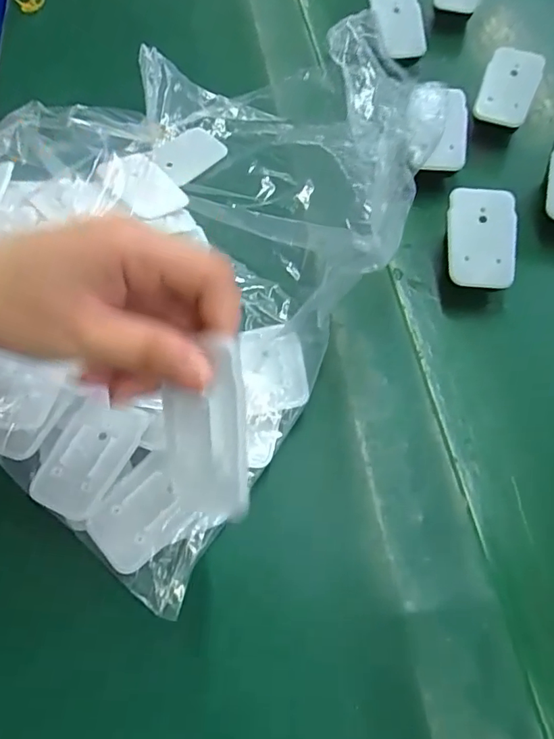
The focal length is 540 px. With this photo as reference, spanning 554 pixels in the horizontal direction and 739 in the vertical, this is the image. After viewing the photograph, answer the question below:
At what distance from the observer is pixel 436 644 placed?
0.26 meters

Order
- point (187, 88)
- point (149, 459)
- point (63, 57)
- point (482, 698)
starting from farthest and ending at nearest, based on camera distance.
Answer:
point (63, 57)
point (187, 88)
point (149, 459)
point (482, 698)

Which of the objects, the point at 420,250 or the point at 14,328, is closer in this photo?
the point at 14,328

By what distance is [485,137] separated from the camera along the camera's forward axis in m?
0.42

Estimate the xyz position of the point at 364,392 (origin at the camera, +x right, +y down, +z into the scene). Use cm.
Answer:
(5.3, 1.4, 32.6)

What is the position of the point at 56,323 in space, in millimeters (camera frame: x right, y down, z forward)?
(-80, -17, 194)

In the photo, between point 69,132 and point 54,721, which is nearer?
point 54,721

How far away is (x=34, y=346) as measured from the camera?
20.2 cm

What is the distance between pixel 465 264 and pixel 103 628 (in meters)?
0.30

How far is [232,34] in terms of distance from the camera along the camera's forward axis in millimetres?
769

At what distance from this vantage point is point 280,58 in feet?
2.45

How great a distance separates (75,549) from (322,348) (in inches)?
6.93

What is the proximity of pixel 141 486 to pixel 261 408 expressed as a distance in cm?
7.7

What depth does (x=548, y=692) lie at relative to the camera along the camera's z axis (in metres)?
0.26

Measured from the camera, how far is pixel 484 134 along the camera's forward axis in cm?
42.4

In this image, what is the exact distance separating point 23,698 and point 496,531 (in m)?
0.26

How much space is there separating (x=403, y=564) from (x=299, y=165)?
0.941 ft

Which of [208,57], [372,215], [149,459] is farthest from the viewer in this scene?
[208,57]

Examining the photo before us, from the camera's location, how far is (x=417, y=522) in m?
0.29

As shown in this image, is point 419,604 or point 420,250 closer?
point 419,604

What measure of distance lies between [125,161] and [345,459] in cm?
26.4

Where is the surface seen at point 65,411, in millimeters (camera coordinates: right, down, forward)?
(-124, 24, 314)

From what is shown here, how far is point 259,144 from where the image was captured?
0.42m
